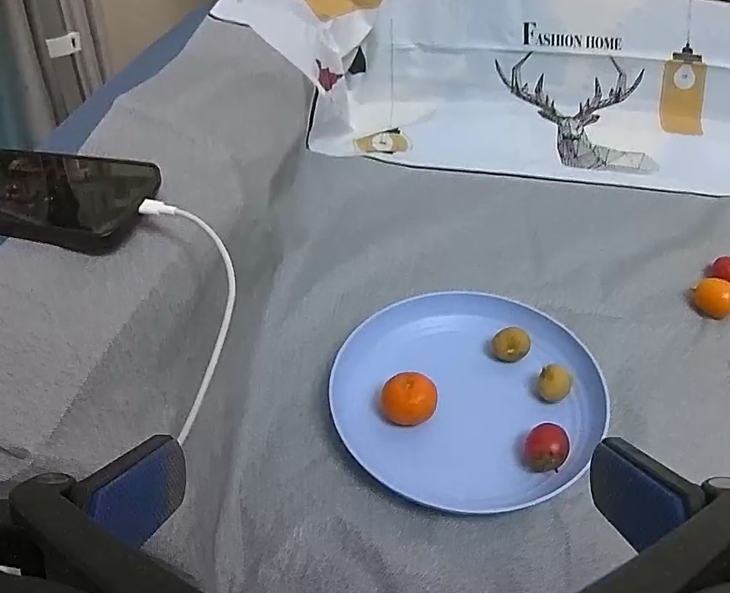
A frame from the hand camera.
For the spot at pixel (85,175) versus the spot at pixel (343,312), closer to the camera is the spot at pixel (85,175).
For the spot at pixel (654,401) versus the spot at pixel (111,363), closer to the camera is the spot at pixel (111,363).
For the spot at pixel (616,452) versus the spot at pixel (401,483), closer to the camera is the spot at pixel (616,452).
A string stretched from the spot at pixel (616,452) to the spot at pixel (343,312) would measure 0.38 m.
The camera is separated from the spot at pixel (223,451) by 0.38 m.
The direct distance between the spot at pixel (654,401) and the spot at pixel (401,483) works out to 0.20 m.
